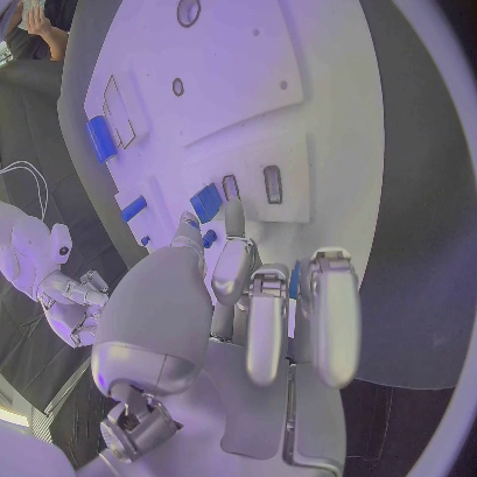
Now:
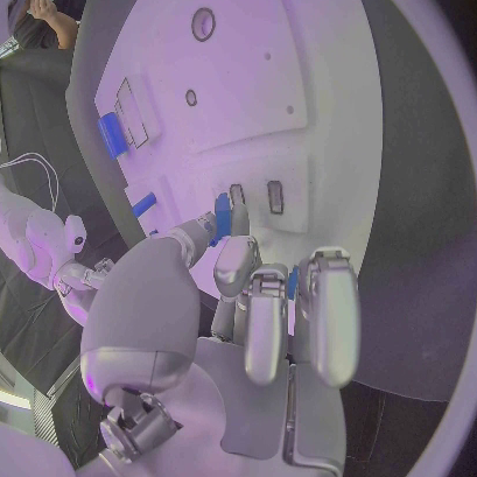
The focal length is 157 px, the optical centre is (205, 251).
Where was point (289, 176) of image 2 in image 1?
[287, 159]
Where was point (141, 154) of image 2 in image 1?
[130, 156]
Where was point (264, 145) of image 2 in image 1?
[257, 128]
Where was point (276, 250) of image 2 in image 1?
[276, 245]
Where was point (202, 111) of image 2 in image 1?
[189, 100]
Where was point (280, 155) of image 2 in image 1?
[275, 138]
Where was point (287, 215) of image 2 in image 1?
[286, 203]
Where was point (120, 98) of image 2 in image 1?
[107, 98]
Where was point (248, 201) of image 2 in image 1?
[243, 192]
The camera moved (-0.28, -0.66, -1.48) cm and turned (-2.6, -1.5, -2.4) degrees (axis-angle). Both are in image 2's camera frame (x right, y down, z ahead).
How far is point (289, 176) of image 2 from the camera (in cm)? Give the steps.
Same point in image 1: (287, 159)
Lens distortion: too large to triangulate
Estimated depth ≈ 10.2 cm
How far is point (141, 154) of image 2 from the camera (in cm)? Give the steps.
Same point in image 1: (130, 156)
Lens distortion: too large to triangulate
Estimated depth ≈ 21.7 cm
